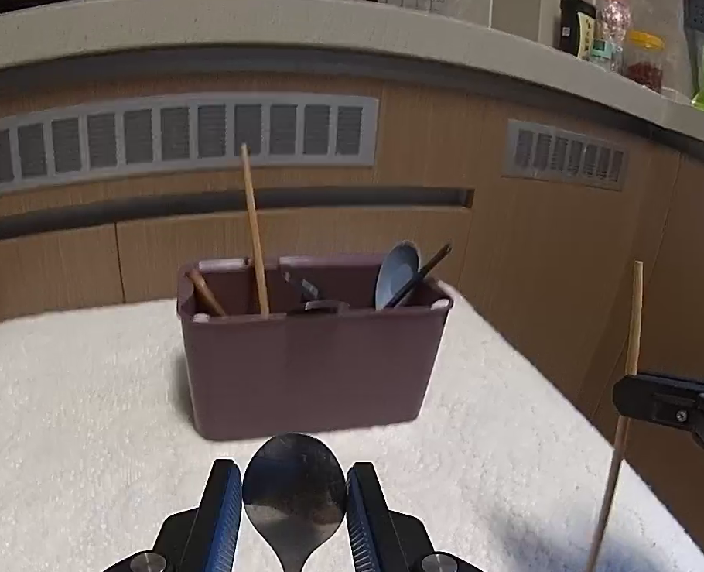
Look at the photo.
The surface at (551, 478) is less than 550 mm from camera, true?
yep
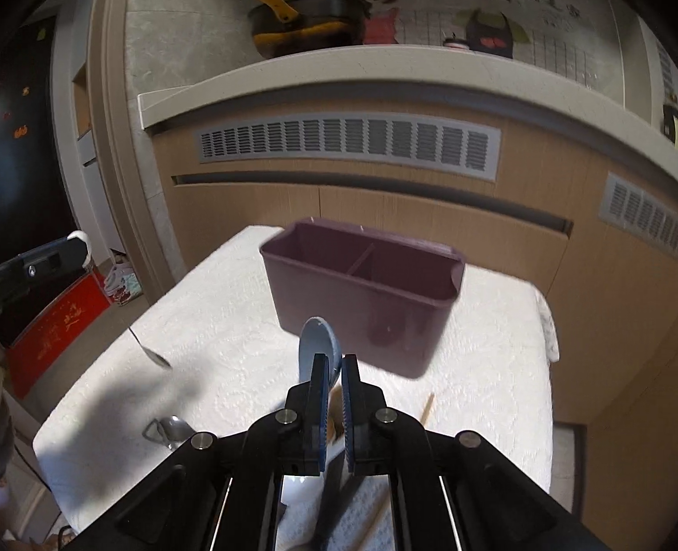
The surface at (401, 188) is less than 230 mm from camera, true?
nope
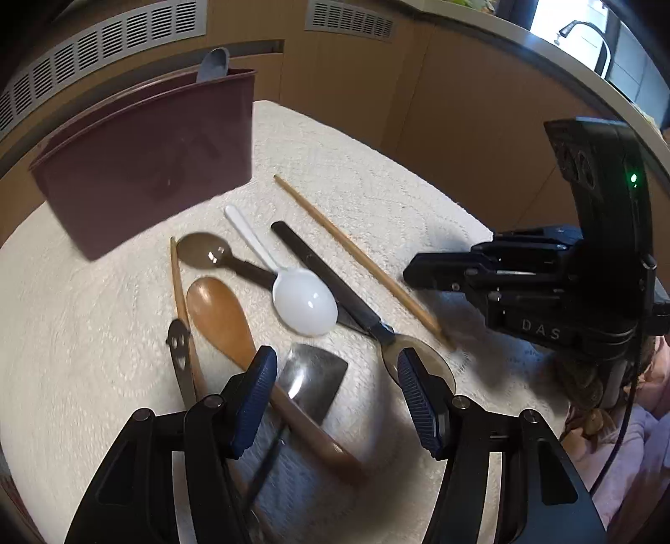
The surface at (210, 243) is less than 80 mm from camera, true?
nope
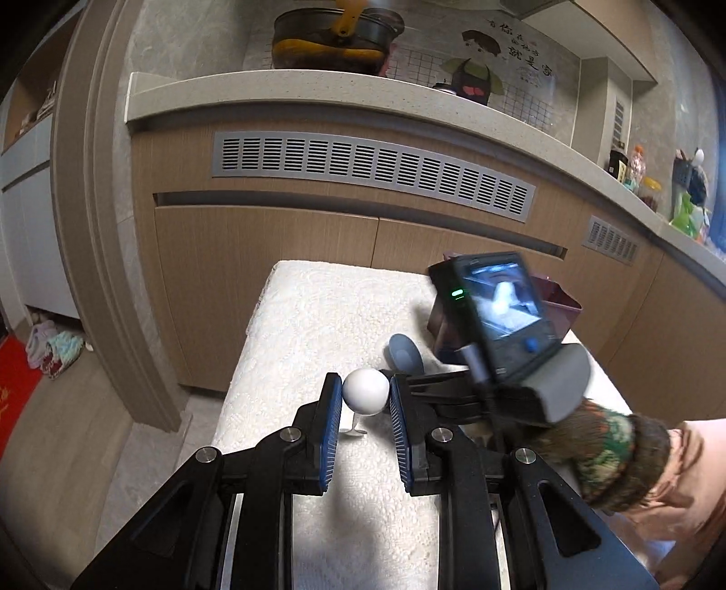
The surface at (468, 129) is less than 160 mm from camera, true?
nope
